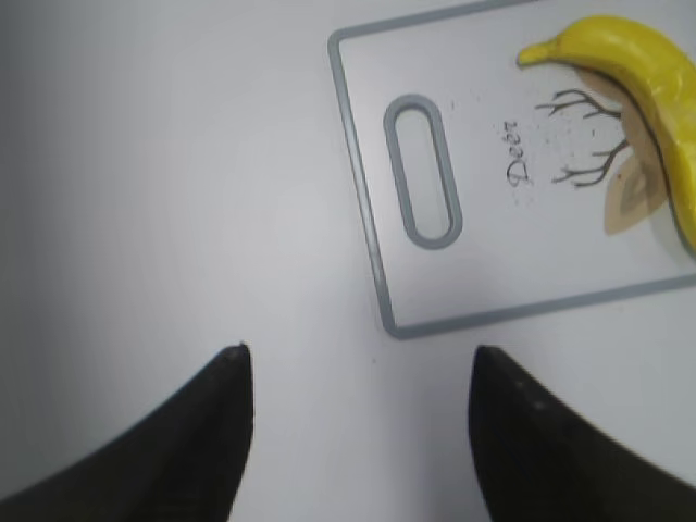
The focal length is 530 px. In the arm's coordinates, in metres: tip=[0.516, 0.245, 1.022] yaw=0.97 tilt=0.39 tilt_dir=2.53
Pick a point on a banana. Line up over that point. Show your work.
Banana: pixel (620, 48)
Spot straight below the gripper: (352, 302)
Offset right in the image ≈ 0.167 m
Offset up in the image ≈ 0.167 m
Image right, in the arm's axes = (cos(yaw), sin(yaw)) = (cos(0.97), sin(0.97)) = (0.565, 0.825)
Image up, in the arm's axes = (-sin(yaw), cos(yaw)) = (-0.825, 0.565)
Move = offset right · image right + offset up · image up = 0.167 · (0.565, 0.825) + 0.167 · (-0.825, 0.565) = (-0.043, 0.232) m
New position = tip + move = (0.516, 0.245) + (-0.043, 0.232) = (0.473, 0.477) m
Distance to move = √((-0.043)² + 0.232²) = 0.236 m
Lined up before moving (within 0.02 m)? 0.236 ≥ 0.02, so no
